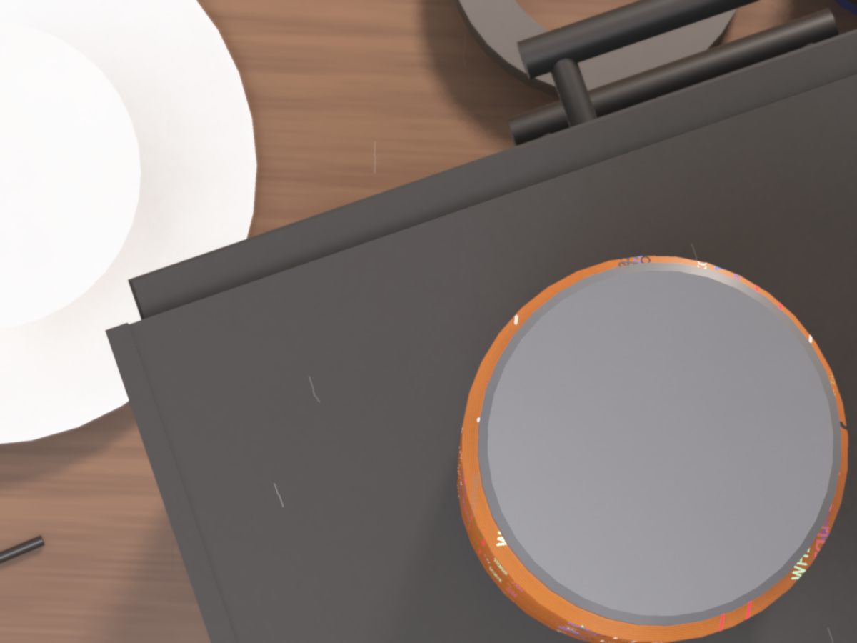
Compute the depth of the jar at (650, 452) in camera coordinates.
Looks like 817 mm.
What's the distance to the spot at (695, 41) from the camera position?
The camera is 1392 mm from the spot at (695, 41).
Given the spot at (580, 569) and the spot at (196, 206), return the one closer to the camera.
Pretty sure it's the spot at (580, 569).
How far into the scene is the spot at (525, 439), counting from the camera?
Depth: 818 mm.
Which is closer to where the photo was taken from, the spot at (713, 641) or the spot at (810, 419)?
Going with the spot at (810, 419).
